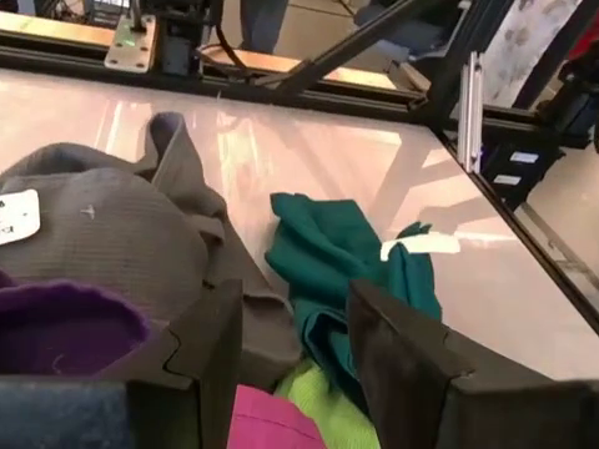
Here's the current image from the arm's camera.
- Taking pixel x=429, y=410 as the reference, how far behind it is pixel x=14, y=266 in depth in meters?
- 0.117 m
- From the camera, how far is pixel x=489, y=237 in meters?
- 0.433 m
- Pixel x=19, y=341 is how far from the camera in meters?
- 0.148 m
